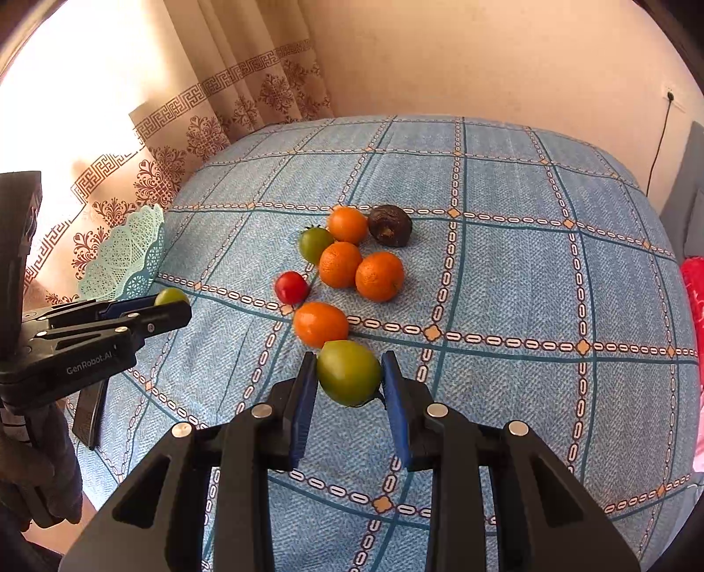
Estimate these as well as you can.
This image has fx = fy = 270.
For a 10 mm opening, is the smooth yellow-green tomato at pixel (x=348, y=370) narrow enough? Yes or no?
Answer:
no
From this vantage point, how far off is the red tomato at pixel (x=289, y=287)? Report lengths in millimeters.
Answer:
224 mm
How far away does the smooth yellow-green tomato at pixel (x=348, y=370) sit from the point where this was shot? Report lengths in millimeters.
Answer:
105 mm
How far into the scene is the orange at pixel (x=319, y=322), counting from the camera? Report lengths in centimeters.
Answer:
18.8 cm
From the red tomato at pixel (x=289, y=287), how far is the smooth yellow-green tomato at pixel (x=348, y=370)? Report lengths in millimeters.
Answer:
134 mm
